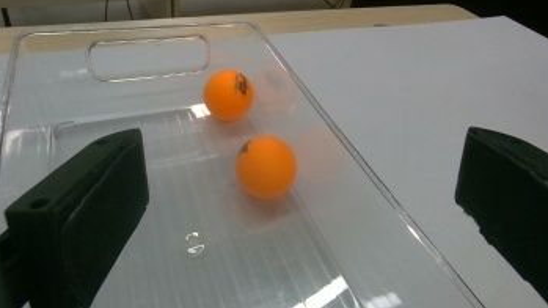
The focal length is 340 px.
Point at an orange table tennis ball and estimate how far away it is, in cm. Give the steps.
Pixel: (266, 167)
Endpoints: (266, 135), (266, 198)
Size in the image = 198 - 135 = 63 px
Real size ≈ 4.0 cm
Depth = focal length * real size / size in the image = 340 * 4.0 / 63 = 21.6 cm
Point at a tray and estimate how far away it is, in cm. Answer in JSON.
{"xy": [325, 247], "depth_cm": 21.6}
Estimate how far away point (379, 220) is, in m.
0.238
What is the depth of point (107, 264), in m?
0.071
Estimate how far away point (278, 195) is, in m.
0.240
